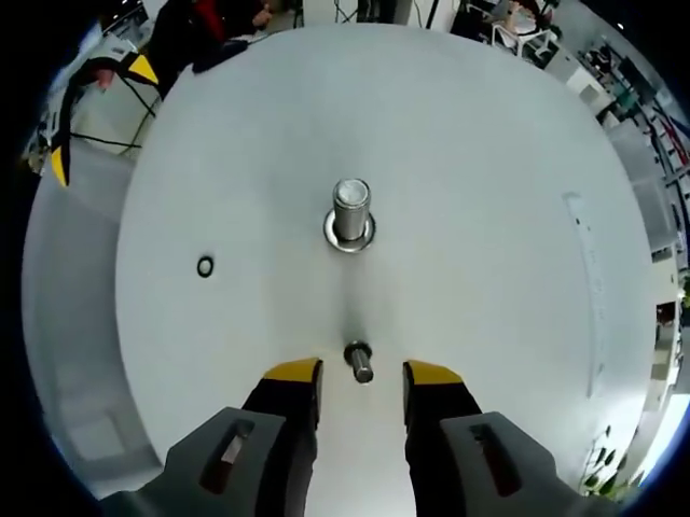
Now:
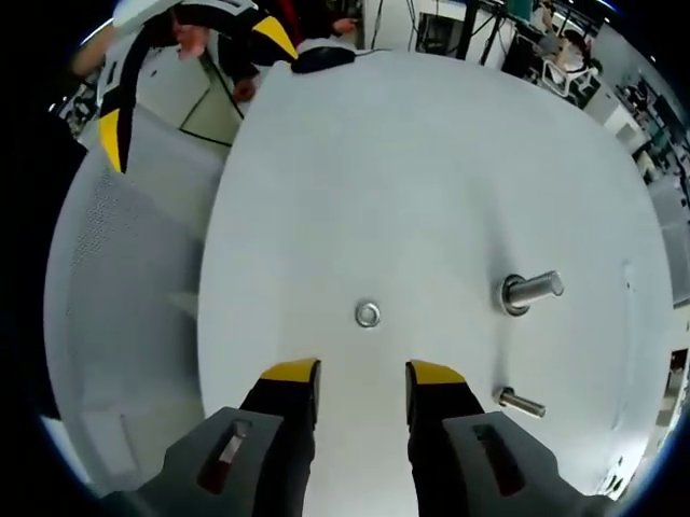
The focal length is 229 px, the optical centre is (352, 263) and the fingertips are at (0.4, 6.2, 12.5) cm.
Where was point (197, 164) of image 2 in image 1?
[115, 172]
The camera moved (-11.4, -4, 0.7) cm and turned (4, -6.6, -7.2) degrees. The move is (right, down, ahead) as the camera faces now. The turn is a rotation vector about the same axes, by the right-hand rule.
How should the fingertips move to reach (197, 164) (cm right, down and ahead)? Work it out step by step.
Match in image 1: (115, 172)
Lens distortion: too large to triangulate
Estimated depth ≈ 19.9 cm
Right of the camera ≈ -17.7 cm
Down from the camera ≈ -11.3 cm
Offset = (right, down, depth) - fingertips = (-17.7, -11.3, 19.9) - (0.4, 6.2, 12.5) = (-18.1, -17.5, 7.4) cm
Between the fingers? no
